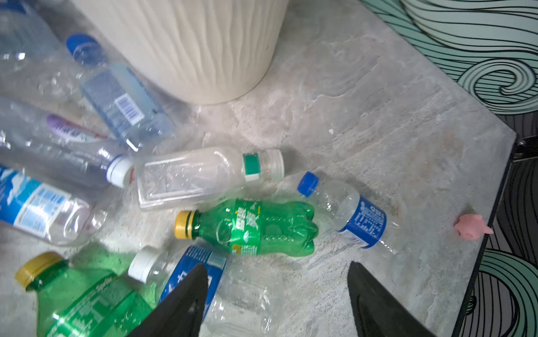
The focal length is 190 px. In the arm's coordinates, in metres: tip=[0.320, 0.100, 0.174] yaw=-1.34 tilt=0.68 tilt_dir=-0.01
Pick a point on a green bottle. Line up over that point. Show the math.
Green bottle: at (253, 227)
Going straight down, the gripper lands at: (253, 236)
Error right in the image ≈ -0.001 m
Error up in the image ≈ 0.008 m
Image right, in the arm's axes = (cos(yaw), sin(yaw)) = (cos(-1.34), sin(-1.34)) = (0.229, -0.973)
Image up, in the arm's axes = (-sin(yaw), cos(yaw)) = (0.973, 0.229)
Move = error right × image right + error up × image up = -0.001 × (0.229, -0.973) + 0.008 × (0.973, 0.229) = (0.008, 0.003) m
New position = tip + move = (0.320, 0.100) + (0.008, 0.003) = (0.328, 0.103) m
Distance to move = √(0.008² + 0.003²) = 0.009 m
Lined up before the move (within 0.02 m)? 0.009 < 0.02, so yes
